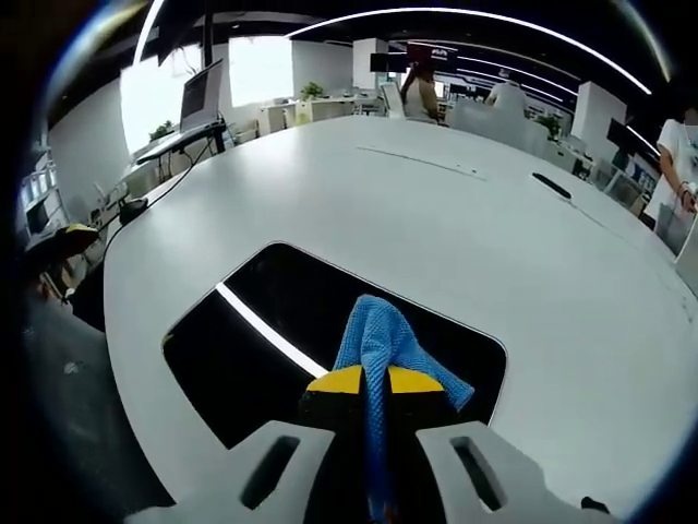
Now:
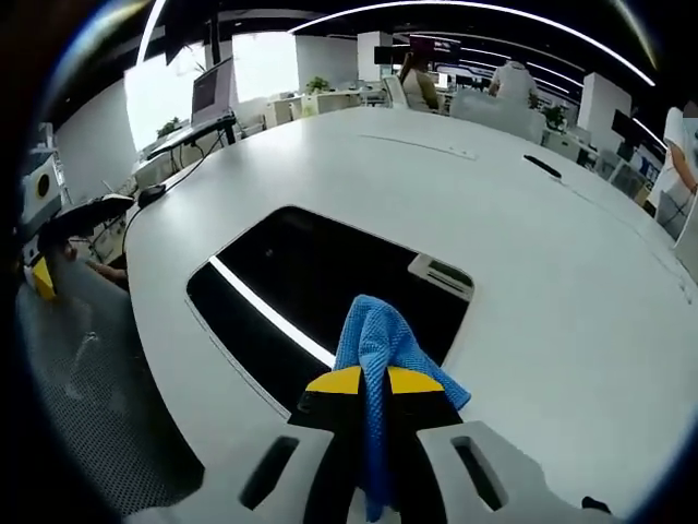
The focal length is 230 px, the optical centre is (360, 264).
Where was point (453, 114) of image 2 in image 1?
[450, 124]
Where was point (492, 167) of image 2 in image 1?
[502, 188]
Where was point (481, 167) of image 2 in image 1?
[491, 189]
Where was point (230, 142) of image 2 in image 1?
[220, 150]
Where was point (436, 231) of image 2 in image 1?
[456, 278]
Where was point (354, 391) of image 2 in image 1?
on the gripper
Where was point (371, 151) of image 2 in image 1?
[372, 168]
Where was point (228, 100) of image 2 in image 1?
[218, 106]
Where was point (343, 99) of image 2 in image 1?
[337, 107]
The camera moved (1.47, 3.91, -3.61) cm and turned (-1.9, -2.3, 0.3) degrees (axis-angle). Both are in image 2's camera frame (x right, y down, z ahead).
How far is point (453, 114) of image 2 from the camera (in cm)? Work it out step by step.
Match in image 1: (450, 124)
Lens distortion: too large to triangulate
Estimated depth: about 87.7 cm
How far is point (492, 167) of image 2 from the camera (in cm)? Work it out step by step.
Match in image 1: (502, 188)
Lens distortion: too large to triangulate
Estimated depth: about 37.4 cm
